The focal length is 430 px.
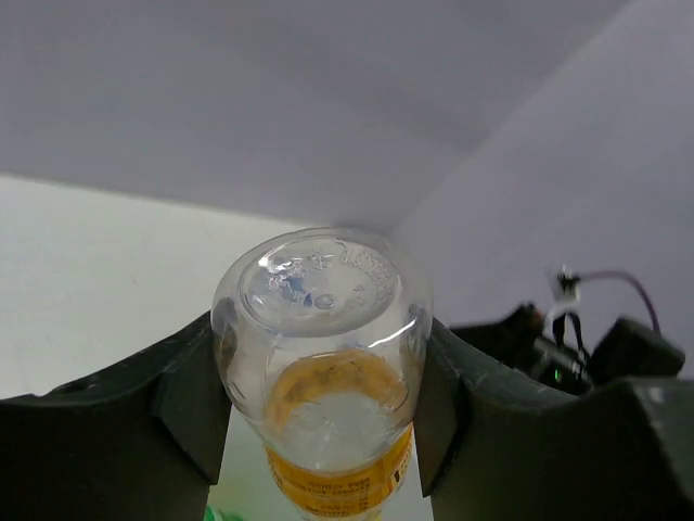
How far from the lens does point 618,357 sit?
42.8 centimetres

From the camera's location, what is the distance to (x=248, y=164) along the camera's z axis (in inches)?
28.93

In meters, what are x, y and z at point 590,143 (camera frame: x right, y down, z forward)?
(0.473, -0.227, 0.792)

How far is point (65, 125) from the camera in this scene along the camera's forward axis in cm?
56.0

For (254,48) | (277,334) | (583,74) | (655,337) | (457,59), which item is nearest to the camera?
(277,334)

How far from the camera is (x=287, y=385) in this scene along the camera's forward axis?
0.103 metres

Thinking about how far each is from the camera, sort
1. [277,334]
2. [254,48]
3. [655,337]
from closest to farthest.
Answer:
[277,334]
[655,337]
[254,48]

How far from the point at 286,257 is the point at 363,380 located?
4.7 centimetres

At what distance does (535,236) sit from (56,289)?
0.833 m

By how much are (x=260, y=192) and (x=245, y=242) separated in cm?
10.1

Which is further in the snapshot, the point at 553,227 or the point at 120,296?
the point at 553,227

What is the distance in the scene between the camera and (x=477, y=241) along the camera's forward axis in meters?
0.953

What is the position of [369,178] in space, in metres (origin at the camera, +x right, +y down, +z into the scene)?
(0.063, -0.179, 0.888)

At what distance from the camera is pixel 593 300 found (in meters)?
0.774

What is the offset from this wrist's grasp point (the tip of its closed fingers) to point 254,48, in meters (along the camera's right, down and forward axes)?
(-0.108, -0.307, 0.419)

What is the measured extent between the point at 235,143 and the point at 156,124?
4.92 inches

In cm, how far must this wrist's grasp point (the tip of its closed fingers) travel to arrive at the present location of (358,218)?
86.2

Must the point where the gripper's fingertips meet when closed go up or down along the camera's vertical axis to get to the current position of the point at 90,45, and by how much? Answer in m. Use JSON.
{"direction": "up", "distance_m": 0.273}

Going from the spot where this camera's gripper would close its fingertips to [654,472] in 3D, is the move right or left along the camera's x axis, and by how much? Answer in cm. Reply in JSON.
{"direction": "right", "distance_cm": 2.8}

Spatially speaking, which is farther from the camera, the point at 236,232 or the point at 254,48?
the point at 236,232

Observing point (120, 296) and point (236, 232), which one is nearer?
point (120, 296)

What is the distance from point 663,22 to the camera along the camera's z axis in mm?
712

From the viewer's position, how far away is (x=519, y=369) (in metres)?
0.477

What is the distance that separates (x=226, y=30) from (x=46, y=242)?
37.5 centimetres

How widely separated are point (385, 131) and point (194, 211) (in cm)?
38.2

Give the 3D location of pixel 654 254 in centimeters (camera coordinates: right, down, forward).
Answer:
(53.3, -1.7, 71.1)

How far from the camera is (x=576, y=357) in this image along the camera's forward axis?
18.59 inches
